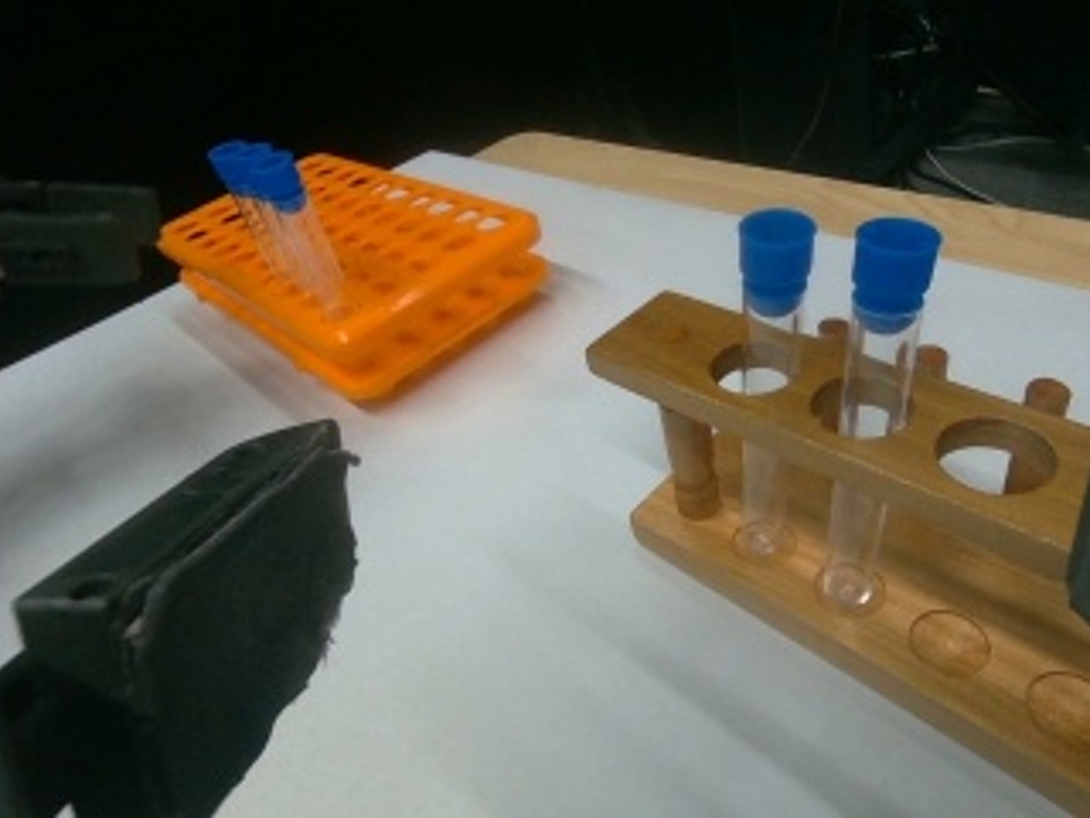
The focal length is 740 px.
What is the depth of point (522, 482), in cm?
29.4
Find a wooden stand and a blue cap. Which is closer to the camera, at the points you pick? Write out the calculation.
Wooden stand: at (972, 645), depth: about 19.3 cm
Blue cap: at (774, 230), depth: about 15.6 cm
Depths: 15.6 < 19.3
Closer to the camera: blue cap
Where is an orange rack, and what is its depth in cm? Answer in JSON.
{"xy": [441, 264], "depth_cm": 34.8}
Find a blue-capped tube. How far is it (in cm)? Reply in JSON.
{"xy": [897, 243], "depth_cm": 14.3}
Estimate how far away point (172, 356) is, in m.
0.43
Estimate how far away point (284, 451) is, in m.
0.08
